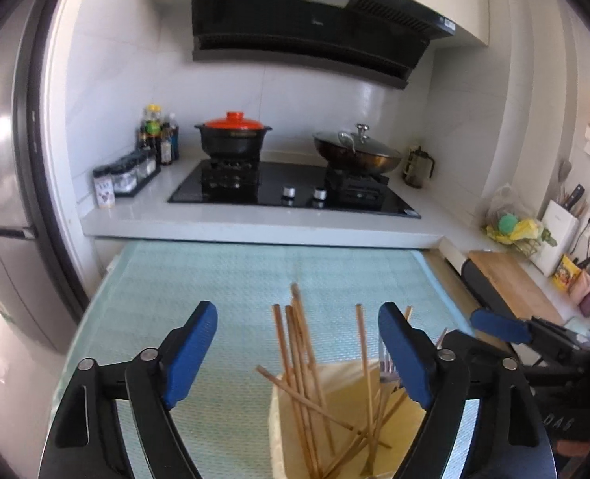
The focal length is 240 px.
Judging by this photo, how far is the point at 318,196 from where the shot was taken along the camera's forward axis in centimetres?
67.3

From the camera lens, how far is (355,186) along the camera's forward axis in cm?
76.9

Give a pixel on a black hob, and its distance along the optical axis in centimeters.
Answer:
(294, 192), 65.9 centimeters

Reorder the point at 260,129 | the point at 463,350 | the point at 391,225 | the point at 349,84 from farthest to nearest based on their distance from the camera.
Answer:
the point at 349,84 > the point at 260,129 > the point at 391,225 > the point at 463,350

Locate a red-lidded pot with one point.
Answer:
(232, 137)

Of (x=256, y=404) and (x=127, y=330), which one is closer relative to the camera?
(x=256, y=404)

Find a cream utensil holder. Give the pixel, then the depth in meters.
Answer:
(275, 420), 0.158 meters

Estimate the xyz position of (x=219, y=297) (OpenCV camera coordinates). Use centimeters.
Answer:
(-13.6, 10.5, 41.8)

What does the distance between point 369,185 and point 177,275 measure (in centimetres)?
63.7

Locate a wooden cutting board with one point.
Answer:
(510, 282)

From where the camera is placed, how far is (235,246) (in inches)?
21.49

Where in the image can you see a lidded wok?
(357, 152)

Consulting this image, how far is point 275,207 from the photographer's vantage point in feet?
2.03

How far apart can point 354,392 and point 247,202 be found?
1.687ft

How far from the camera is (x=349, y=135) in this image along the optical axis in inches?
29.72

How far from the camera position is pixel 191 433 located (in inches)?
8.27

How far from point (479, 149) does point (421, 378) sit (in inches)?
37.30

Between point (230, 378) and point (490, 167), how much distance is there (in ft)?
3.12

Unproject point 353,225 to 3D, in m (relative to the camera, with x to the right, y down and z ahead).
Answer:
(0.145, -0.034, 0.595)

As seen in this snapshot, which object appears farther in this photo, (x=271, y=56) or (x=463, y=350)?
(x=271, y=56)

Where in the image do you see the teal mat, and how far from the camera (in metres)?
[219, 278], 0.459 metres

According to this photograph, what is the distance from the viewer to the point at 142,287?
39.9 cm

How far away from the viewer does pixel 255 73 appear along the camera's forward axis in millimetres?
816
